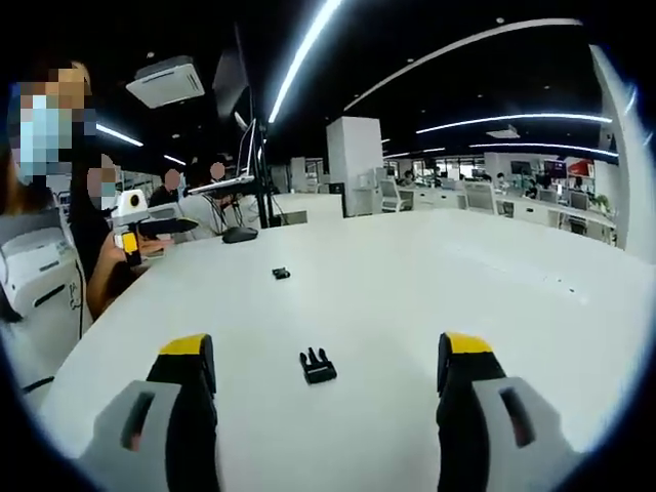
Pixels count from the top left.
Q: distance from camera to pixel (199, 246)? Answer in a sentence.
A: From the viewpoint of this photo, pixel (199, 246) is 0.53 metres away.
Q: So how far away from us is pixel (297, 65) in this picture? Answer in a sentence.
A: From the lens, pixel (297, 65) is about 2.15 metres away.
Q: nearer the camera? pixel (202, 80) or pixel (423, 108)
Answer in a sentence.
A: Of the two, pixel (202, 80) and pixel (423, 108), the one nearest the camera is pixel (202, 80).
